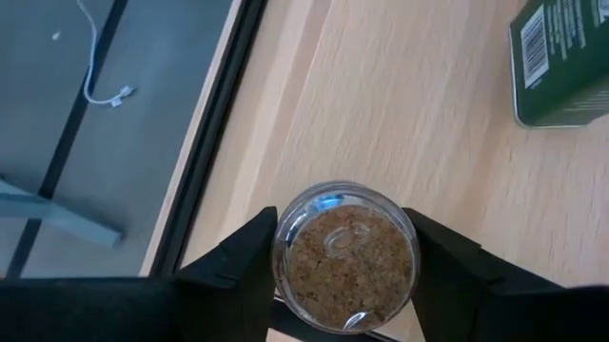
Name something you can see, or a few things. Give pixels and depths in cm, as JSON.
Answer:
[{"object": "dark square tin", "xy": [561, 61], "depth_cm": 12.0}]

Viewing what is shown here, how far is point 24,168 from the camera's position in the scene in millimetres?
1358

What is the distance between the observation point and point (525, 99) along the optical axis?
146mm

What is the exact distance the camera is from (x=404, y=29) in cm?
17.1

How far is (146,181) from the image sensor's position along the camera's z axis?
122.4cm

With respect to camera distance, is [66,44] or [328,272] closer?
[328,272]

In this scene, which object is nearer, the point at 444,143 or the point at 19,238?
the point at 444,143

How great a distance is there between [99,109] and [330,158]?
5.001 ft

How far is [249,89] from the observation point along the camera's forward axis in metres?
0.342

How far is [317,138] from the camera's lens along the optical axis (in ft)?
0.555

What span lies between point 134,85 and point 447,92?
1.475m

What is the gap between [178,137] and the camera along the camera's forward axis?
1.236m

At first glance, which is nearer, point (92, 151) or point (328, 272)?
point (328, 272)

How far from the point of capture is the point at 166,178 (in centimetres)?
120.9

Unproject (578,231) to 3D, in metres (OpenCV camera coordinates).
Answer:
(0.123, 0.026, 0.138)

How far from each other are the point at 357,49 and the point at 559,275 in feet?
0.487

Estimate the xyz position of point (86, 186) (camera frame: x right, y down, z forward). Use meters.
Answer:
(-0.924, 0.051, 1.274)

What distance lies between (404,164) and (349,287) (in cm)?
9.3
